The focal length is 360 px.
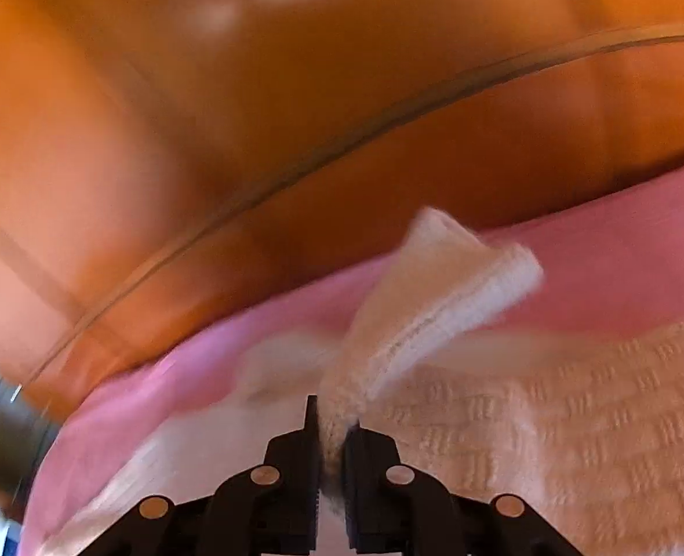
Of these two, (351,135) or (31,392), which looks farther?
(31,392)

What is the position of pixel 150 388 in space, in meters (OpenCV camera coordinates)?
(-0.275, 0.153, 0.445)

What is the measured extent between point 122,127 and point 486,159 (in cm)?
35.6

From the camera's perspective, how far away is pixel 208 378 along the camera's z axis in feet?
1.23

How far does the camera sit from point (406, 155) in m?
0.32

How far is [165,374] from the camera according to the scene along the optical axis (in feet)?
1.45

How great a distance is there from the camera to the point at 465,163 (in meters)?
0.31

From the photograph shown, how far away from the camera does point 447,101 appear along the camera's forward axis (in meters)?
0.28

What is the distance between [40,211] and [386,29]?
0.46 m

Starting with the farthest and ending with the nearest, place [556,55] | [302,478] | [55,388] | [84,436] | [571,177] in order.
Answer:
[55,388], [84,436], [571,177], [556,55], [302,478]

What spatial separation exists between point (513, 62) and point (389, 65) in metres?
0.11

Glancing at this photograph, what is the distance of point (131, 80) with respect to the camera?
0.26 metres

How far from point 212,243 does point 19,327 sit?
54.6cm

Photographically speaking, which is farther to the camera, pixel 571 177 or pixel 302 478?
pixel 571 177

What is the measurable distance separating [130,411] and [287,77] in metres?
0.49

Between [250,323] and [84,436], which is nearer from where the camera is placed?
[250,323]

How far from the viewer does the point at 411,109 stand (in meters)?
0.28

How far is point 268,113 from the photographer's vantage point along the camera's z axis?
293 mm

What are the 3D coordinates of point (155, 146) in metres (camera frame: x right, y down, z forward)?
(-0.184, -0.138, 0.311)

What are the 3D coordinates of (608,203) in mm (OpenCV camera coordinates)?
(225, -71, 238)

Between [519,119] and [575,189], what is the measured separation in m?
0.10

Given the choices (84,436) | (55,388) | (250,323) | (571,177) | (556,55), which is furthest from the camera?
(55,388)

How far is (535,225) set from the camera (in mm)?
272
